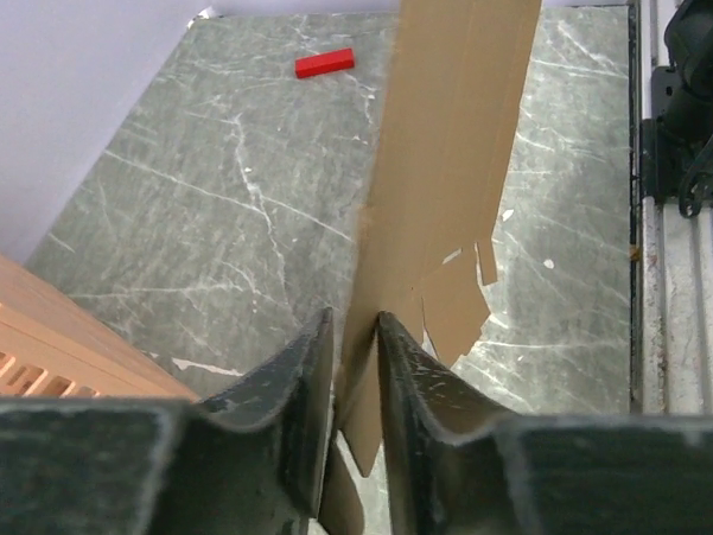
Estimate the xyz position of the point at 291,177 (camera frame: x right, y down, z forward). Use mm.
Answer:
(-82, -114, 585)

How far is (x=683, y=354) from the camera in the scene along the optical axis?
39.0cm

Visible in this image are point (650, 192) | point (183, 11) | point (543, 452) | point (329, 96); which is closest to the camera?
point (543, 452)

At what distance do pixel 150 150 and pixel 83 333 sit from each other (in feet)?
1.427

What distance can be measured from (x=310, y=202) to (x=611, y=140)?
35.1 cm

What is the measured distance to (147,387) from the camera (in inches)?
12.03

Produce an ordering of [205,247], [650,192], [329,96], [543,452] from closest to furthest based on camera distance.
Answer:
[543,452] < [650,192] < [205,247] < [329,96]

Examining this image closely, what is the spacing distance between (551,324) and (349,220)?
241 millimetres

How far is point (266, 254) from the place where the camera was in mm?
532

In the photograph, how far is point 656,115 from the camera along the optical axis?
509 mm

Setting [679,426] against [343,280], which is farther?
[343,280]

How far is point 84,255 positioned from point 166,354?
0.206 metres

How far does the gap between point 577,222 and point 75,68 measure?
2.258 ft

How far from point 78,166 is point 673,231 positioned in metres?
0.759

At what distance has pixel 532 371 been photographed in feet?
1.340

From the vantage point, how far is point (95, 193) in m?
0.647

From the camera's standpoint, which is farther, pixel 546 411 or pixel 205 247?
pixel 205 247

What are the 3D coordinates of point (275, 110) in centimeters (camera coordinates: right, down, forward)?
(-11.5, -22.2, 65.7)

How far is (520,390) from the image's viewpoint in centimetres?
40.2

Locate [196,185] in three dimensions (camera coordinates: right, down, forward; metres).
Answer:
(-0.212, -0.108, 0.613)

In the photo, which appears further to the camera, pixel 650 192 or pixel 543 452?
pixel 650 192

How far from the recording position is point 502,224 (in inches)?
19.24

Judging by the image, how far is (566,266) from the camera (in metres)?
0.451
